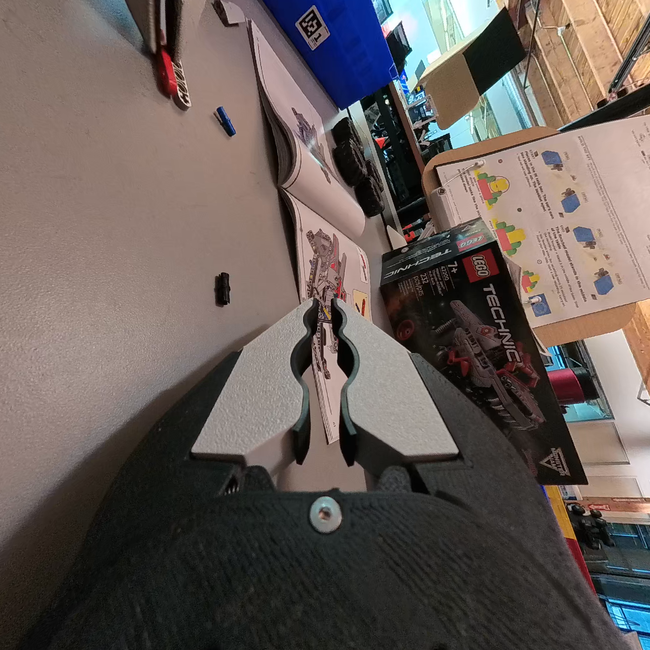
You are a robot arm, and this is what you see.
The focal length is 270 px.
If you measured from the camera, would the dark set box at pixel (x=475, y=334) or the board at pixel (x=562, y=218) be closer?
a. the board b. the dark set box
b
Along the viewing direction, how far away is the surface at (x=164, y=14)?
a. 6 inches b. 10 inches
a
How far away from the viewer does the blue bin at pixel (x=337, y=45) sit?
a. 15 inches b. 25 inches
a
Identify the one closer to the camera: the black pin at pixel (x=222, y=288) or the surface at (x=518, y=245).
a. the surface at (x=518, y=245) b. the black pin at pixel (x=222, y=288)
b
